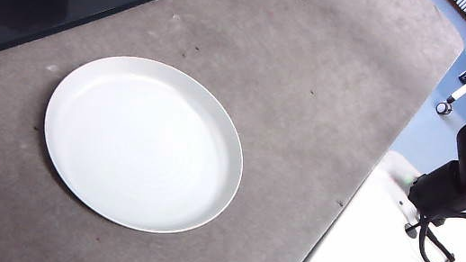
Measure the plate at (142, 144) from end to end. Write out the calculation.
Physical size ~ 18.7 cm
Endpoints: (50, 98), (235, 191)
Size in pixels = sqrt((235 - 50)**2 + (191 - 98)**2) = 207 px
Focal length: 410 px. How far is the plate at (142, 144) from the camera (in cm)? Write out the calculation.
Depth = focal length * physical size / size in pixels = 410 * 18.7 / 207 = 37.0 cm
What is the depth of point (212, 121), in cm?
43.8
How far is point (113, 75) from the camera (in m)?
0.405
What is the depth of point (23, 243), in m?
0.311
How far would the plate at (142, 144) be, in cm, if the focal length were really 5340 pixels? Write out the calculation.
Depth = focal length * physical size / size in pixels = 5340 * 18.7 / 207 = 482.4 cm
